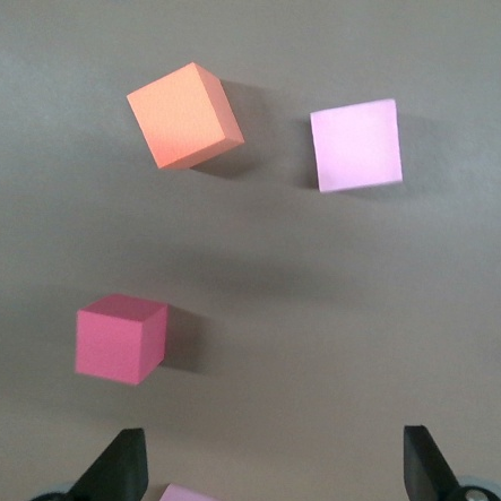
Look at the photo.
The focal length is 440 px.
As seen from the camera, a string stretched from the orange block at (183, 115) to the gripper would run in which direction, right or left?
Right.

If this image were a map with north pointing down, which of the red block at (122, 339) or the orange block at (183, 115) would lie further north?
The red block.

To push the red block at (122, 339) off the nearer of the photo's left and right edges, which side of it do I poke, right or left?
Right.

